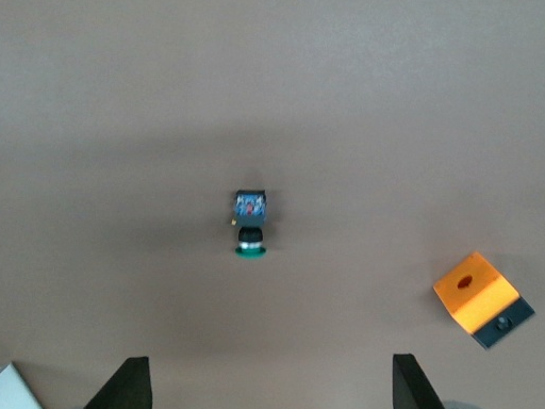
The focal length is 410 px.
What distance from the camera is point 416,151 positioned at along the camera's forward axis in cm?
47.4

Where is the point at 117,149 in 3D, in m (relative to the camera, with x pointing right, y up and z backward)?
(-0.183, 0.065, -0.502)

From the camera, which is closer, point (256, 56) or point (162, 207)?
point (256, 56)

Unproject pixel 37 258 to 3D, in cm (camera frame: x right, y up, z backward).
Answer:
(-30.4, -7.0, -55.0)

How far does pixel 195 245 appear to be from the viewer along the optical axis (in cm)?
52.9

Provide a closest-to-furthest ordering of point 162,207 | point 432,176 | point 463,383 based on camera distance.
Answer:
point 432,176 < point 162,207 < point 463,383

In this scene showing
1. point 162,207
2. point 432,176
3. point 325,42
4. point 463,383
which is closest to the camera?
point 325,42

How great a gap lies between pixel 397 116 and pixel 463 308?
230 millimetres

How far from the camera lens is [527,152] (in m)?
0.464

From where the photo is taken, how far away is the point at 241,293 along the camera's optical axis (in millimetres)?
543

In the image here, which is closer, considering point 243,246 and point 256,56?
point 256,56

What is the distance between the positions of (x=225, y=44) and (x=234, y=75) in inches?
1.33

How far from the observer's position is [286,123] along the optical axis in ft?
1.566

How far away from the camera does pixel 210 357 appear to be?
57.4 centimetres

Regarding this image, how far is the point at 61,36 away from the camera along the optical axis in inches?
18.53

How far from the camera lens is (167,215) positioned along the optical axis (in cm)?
52.1

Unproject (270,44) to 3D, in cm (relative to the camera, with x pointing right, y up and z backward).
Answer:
(-0.1, 17.6, -45.5)

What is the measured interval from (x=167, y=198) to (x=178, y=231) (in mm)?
44

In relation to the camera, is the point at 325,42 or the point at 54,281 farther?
the point at 54,281

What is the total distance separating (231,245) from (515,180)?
356mm

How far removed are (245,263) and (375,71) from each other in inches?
10.99

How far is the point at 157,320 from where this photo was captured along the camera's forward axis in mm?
563

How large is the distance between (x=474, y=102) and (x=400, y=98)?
84 millimetres
